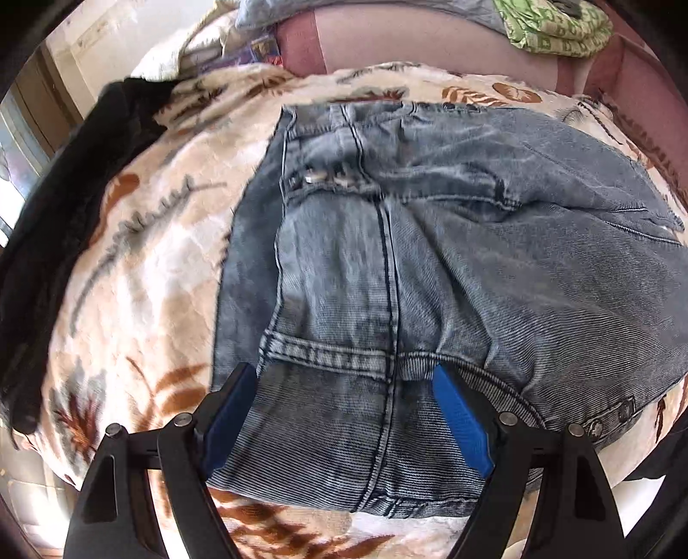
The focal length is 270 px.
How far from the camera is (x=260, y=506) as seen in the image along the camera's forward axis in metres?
0.097

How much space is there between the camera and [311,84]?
1.165 ft

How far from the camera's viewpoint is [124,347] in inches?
5.59

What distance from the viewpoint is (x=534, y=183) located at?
14.0 cm

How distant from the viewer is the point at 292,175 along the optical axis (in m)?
0.180

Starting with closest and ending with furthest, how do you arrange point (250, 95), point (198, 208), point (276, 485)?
point (276, 485), point (198, 208), point (250, 95)

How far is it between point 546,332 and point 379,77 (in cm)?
46.5

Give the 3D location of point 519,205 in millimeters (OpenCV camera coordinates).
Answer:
(123, -63, 146)

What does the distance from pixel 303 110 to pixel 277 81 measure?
261 mm

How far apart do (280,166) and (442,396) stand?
20.6 cm

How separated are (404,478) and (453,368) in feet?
0.160

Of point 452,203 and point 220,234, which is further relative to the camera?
point 220,234

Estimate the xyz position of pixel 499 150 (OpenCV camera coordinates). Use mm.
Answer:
(112, -103, 143)

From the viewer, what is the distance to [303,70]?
1.372ft

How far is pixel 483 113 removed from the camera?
231 millimetres

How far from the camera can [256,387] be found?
0.101 m

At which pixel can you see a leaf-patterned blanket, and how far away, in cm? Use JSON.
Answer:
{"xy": [142, 266], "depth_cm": 17.6}

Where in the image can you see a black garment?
(56, 241)

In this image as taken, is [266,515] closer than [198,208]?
Yes
